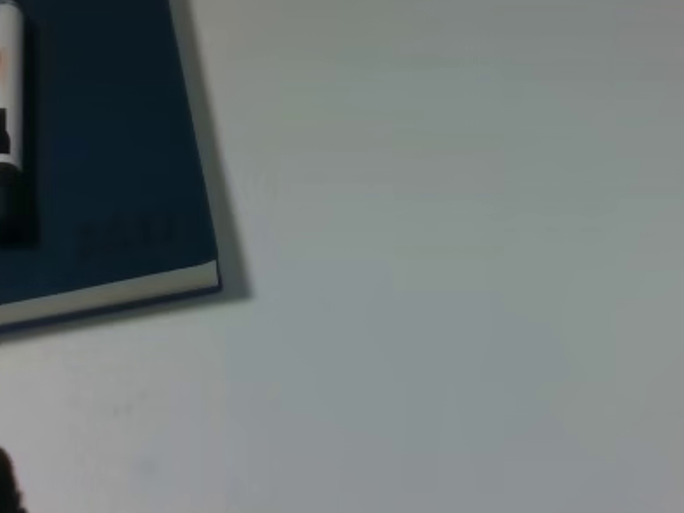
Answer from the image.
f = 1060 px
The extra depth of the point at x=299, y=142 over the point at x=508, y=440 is 10 cm.
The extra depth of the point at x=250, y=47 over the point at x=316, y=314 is 10 cm.
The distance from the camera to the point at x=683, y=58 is 53 cm.
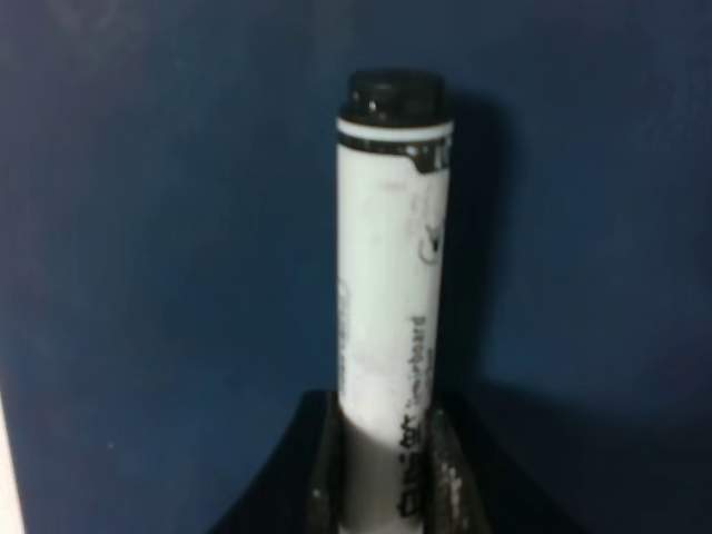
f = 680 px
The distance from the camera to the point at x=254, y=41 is 11 cm.
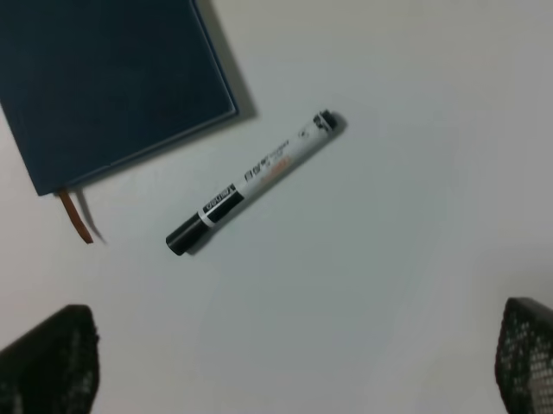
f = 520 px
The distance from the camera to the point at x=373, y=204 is 35 cm.
